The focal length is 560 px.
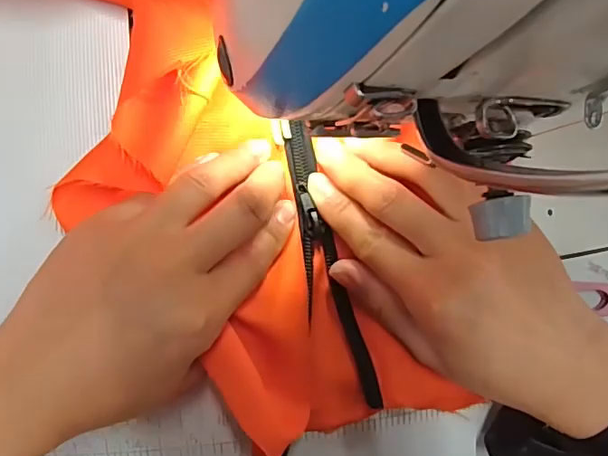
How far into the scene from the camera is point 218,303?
19.9cm

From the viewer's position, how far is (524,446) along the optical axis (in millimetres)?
246

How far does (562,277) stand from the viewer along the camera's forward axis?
8.72 inches

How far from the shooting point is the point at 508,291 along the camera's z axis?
209mm

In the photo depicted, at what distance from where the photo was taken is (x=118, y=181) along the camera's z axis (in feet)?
0.73

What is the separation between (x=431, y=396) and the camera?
24.8 centimetres

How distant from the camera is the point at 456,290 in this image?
213 millimetres

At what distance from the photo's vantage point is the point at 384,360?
253 mm

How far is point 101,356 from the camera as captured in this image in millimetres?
182
